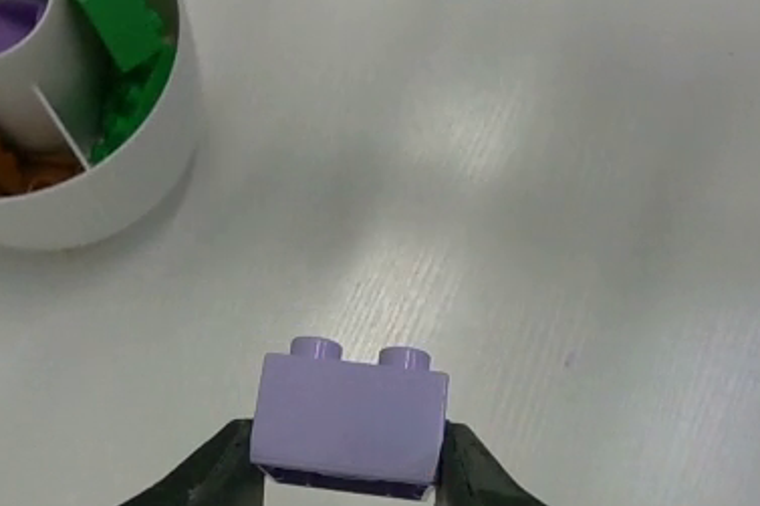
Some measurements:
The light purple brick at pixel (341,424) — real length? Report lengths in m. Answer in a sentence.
At full length, the light purple brick at pixel (341,424) measures close to 0.031 meters.

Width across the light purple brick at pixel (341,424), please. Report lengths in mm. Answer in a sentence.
The real-world width of the light purple brick at pixel (341,424) is close to 21 millimeters.

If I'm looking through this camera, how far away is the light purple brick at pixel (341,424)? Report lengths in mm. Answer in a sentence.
The camera sees the light purple brick at pixel (341,424) at a depth of 130 millimeters.

